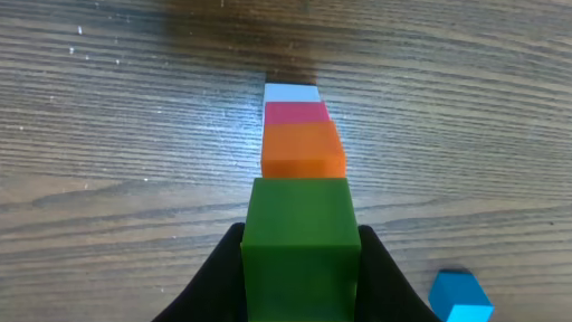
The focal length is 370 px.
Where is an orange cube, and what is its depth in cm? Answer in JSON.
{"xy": [303, 152], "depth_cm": 11.5}
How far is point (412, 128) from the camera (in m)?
0.20
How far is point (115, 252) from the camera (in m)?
0.22
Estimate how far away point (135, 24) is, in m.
0.17
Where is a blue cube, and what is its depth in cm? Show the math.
Position in the image: (459, 300)
Edge pixels: (429, 299), (488, 299)
Size in the image = 488 - 429 = 59 px
Physical size ≈ 3.6 cm
Depth = focal length * physical size / size in the image = 370 * 3.6 / 59 = 22.6 cm
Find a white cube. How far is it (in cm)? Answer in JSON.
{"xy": [292, 94], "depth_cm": 17.1}
